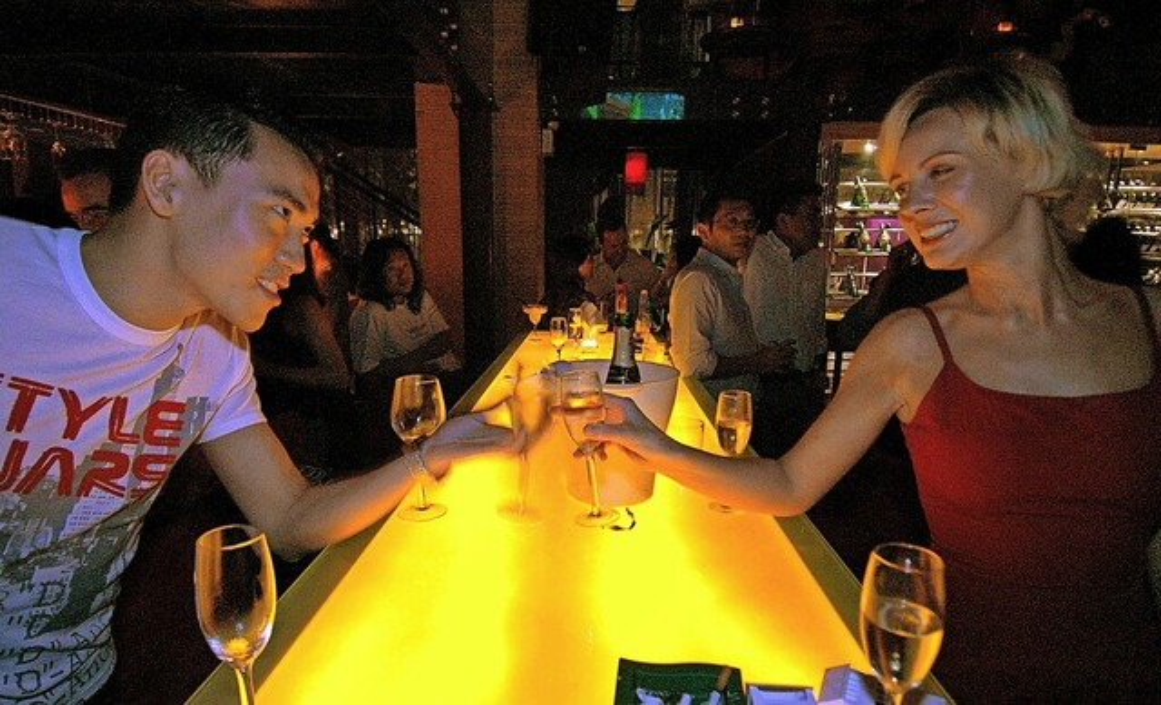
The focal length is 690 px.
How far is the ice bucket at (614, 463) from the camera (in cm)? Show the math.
Edge pixels: (606, 359), (606, 509)
Real size ≈ 29.4 cm
Apparent size = 509 - 359 = 150 px
Distance from the camera = focal length · real size / apparent size = 690 · 29.4 / 150 = 135.2 cm
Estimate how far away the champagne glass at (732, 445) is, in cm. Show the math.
Edge pixels: (732, 389), (731, 511)
Real size ≈ 28.9 cm
Apparent size = √((732 - 731)² + (511 - 389)²) = 122 px
Distance from the camera = focal length · real size / apparent size = 690 · 28.9 / 122 = 163.5 cm
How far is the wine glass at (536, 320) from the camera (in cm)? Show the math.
Edge pixels: (534, 303), (534, 334)
Real size ≈ 19.5 cm
Apparent size = 334 - 303 = 31 px
Distance from the camera = focal length · real size / apparent size = 690 · 19.5 / 31 = 434.0 cm
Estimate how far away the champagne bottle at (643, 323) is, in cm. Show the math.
Edge pixels: (644, 289), (641, 356)
Real size ≈ 37.4 cm
Apparent size = √((644 - 641)² + (356 - 289)²) = 67 px
Distance from the camera = focal length · real size / apparent size = 690 · 37.4 / 67 = 385.2 cm
